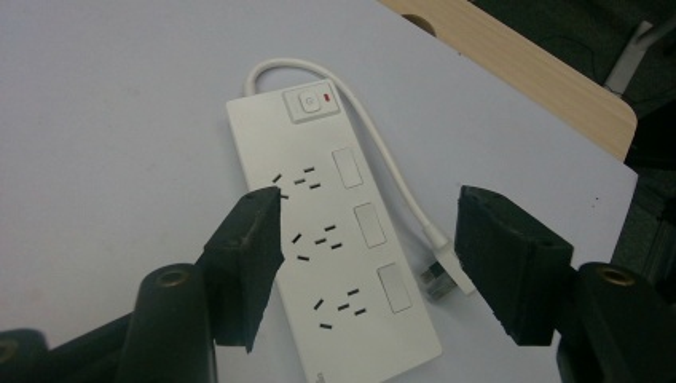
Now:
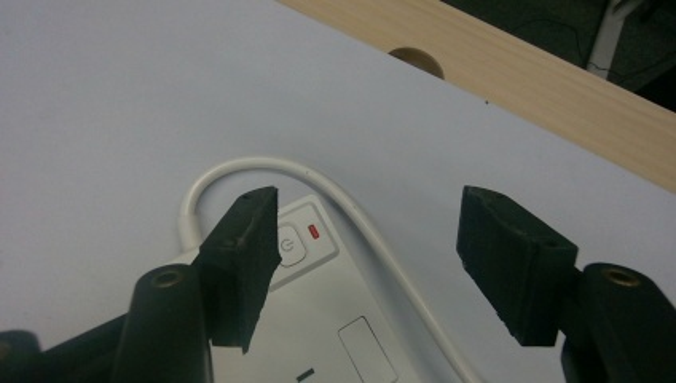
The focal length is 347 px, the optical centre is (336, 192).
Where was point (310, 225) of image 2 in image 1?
[325, 94]
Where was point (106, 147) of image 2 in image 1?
[203, 39]
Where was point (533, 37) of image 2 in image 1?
[554, 54]
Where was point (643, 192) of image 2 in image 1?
[559, 130]
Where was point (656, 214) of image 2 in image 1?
[564, 145]
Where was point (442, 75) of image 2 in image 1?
[434, 34]
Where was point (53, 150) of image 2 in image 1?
[172, 36]
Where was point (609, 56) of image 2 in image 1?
[625, 82]
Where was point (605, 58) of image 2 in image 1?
[620, 83]
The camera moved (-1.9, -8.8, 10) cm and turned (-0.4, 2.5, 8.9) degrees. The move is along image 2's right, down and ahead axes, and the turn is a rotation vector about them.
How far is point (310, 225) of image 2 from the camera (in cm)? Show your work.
Match in image 1: (325, 94)
Lens distortion: small
Without the rotation = (325, 94) rotated by (0.4, -2.5, -8.9) degrees = (295, 95)
Disparity in y = 95 - 225 = -130 px
Pixels from centre = 95 - 192 = -97 px
Depth = (focal length * move down - pixels from centre * move ahead) / disparity = (347 * (-8.8) - (-97) * 10) / (-130) = (-3053.6 - (-970)) / (-130) = -2083.6 / (-130) = 16.0 cm
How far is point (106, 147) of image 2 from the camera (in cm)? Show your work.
Match in image 1: (203, 39)
Lens distortion: small
Without the rotation = (203, 39) rotated by (0.4, -2.5, -8.9) degrees = (162, 57)
Disparity in y = 57 - 147 = -90 px
Pixels from centre = 57 - 192 = -135 px
Depth = (focal length * move down - pixels from centre * move ahead) / disparity = (347 * (-8.8) - (-135) * 10) / (-90) = (-3053.6 - (-1350)) / (-90) = -1703.6 / (-90) = 18.9 cm
